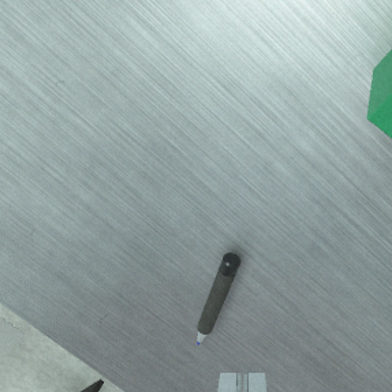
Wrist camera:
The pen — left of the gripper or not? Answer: Yes.
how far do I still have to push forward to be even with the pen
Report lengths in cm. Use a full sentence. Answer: In the pointing direction, the distance still to close between the jaws and the pen is 9.6 cm.
